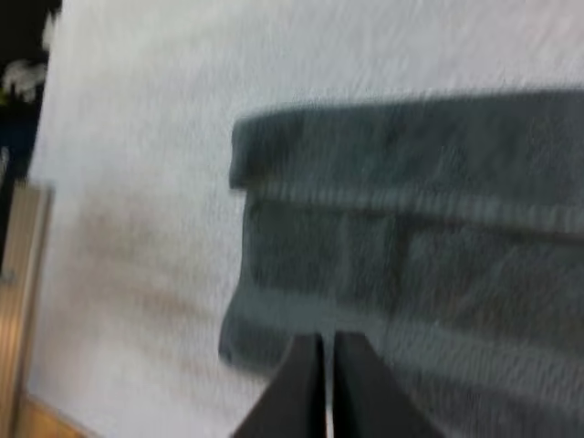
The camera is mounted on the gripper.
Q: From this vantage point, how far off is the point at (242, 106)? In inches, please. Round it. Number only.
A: 16
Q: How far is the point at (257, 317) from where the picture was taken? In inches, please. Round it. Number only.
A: 15
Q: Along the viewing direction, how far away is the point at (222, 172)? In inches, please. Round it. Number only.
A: 17
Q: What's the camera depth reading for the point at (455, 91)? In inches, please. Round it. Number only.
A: 12
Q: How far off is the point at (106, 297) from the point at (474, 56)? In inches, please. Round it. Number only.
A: 15
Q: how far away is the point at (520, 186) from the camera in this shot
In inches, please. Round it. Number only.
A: 11
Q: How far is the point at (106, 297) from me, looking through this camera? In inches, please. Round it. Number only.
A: 21
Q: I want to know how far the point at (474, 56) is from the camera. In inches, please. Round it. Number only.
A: 12
